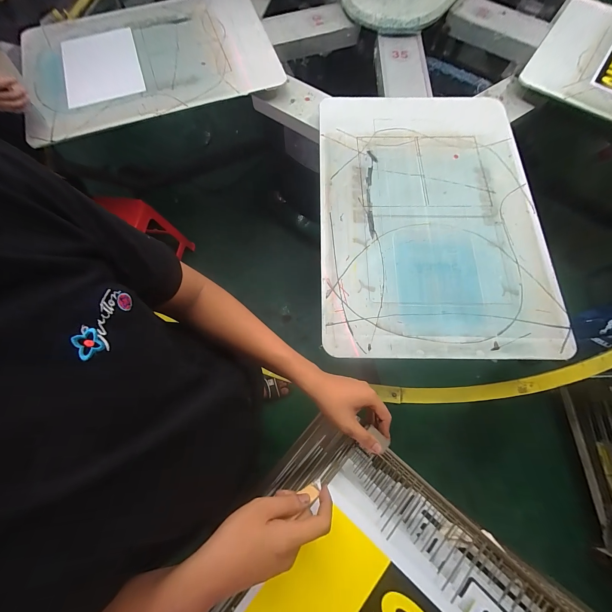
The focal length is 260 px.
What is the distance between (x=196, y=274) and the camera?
400 millimetres

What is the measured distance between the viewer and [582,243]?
1.351 meters

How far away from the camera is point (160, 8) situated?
939 mm

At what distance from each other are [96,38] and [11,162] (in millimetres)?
1165

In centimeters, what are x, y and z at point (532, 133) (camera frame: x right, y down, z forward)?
(128.6, -98.2, 149.1)

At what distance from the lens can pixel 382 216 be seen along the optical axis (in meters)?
0.741

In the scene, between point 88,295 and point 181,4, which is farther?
point 181,4

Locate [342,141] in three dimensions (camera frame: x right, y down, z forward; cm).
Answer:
(11.4, -51.7, 82.4)

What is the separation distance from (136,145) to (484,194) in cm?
175.1

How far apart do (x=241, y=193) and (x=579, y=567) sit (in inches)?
98.34

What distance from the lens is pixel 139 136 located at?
1.470 metres

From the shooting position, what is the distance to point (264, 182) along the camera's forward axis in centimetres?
166.6

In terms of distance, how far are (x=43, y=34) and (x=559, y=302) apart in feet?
5.833

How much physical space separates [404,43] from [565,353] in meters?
1.225

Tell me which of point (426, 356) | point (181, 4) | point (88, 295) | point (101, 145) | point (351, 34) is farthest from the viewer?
point (101, 145)

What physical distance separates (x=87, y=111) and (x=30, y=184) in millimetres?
1002

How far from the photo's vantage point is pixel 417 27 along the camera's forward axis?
1054mm

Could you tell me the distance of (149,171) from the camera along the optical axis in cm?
158.8

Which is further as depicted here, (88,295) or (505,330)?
(505,330)

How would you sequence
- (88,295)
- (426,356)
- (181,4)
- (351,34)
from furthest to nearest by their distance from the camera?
(351,34)
(181,4)
(426,356)
(88,295)

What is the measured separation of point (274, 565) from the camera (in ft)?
0.892

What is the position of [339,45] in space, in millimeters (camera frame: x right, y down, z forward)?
(142, -1107, 1118)

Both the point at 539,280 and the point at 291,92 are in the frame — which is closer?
the point at 539,280
